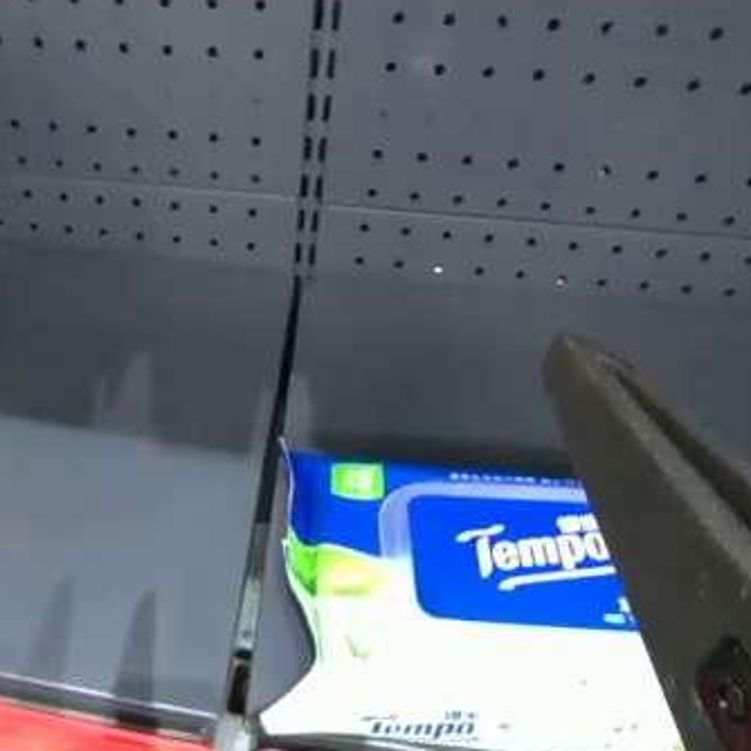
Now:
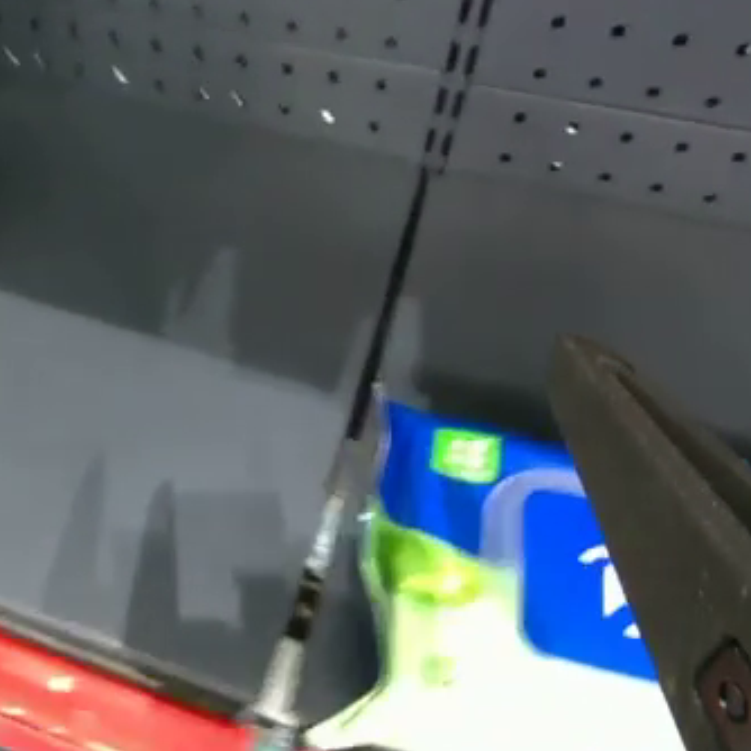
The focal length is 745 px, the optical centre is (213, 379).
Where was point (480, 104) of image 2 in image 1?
[330, 220]
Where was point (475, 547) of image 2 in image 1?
[376, 548]
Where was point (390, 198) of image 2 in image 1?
[272, 301]
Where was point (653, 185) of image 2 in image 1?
[477, 271]
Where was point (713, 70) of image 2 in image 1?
[498, 180]
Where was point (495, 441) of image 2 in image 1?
[378, 467]
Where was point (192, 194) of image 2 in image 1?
[105, 312]
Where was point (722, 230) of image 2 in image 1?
[535, 300]
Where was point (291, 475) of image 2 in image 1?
[219, 528]
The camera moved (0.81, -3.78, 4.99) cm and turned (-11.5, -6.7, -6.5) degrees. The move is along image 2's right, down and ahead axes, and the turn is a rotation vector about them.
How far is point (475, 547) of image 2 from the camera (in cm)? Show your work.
Match in image 1: (376, 548)
Lens distortion: small
Corrected for the turn = (376, 548) rotated by (11.5, 6.7, 6.5) degrees = (452, 421)
Disparity in y = 421 − 547 = -126 px
Pixels from centre = 421 − 379 = 42 px
Depth = (focal length × move down − pixels from centre × move ahead) / disparity = (745 × (-3.78) − 42 × 4.99) / (-126) = (-2816.1 − 209.58) / (-126) = -3025.68 / (-126) = 24.0 cm
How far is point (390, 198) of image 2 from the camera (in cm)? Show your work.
Match in image 1: (272, 301)
Lens distortion: small
Corrected for the turn = (272, 301) rotated by (11.5, 6.7, 6.5) degrees = (383, 155)
Disparity in y = 155 − 198 = -43 px
Pixels from centre = 155 − 379 = -224 px
Depth = (focal length × move down − pixels from centre × move ahead) / disparity = (745 × (-3.78) − (-224) × 4.99) / (-43) = (-2816.1 − (-1117.76)) / (-43) = -1698.34 / (-43) = 39.5 cm
